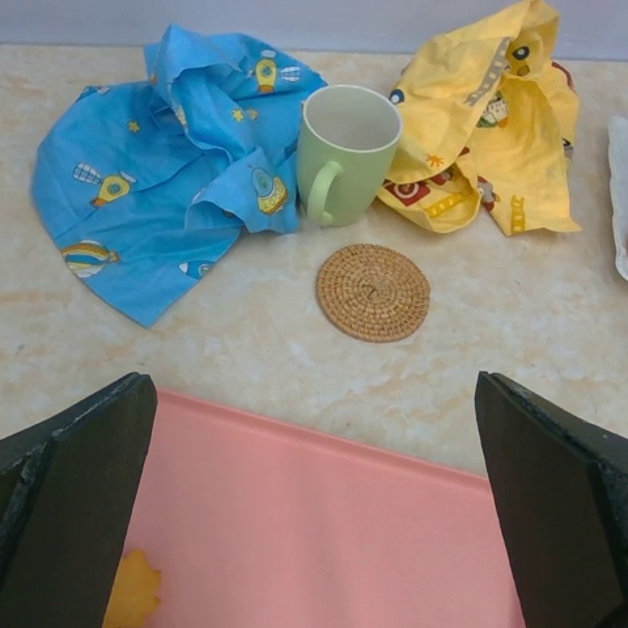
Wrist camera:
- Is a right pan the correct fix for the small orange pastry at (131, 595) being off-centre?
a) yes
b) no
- b) no
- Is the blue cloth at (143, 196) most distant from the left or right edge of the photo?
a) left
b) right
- b) right
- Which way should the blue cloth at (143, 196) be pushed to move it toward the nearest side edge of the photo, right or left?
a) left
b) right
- a) left
